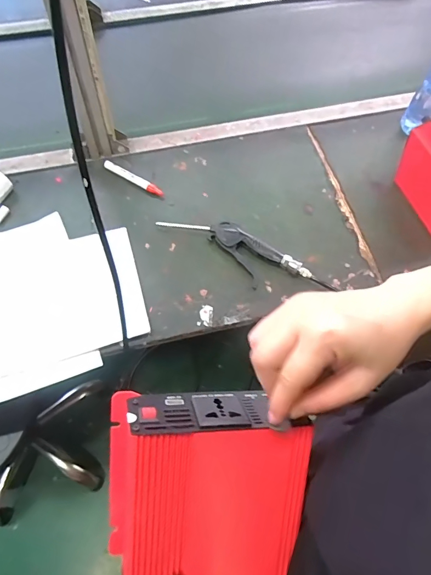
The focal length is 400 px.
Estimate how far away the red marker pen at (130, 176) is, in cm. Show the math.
Opposite edges: (103, 162), (163, 195)
Real size parallel to the image plane ≈ 12.9 cm
Size in pixels = √((163 − 103)² + (195 − 162)²) = 68 px
Depth = focal length × real size / size in pixels = 400 × 12.9 / 68 = 75.9 cm
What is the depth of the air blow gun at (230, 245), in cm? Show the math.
Opposite edges: (156, 222), (312, 275)
Real size parallel to the image plane ≈ 28.5 cm
Size in pixels = √((312 − 156)² + (275 − 222)²) = 165 px
Depth = focal length × real size / size in pixels = 400 × 28.5 / 165 = 69.1 cm
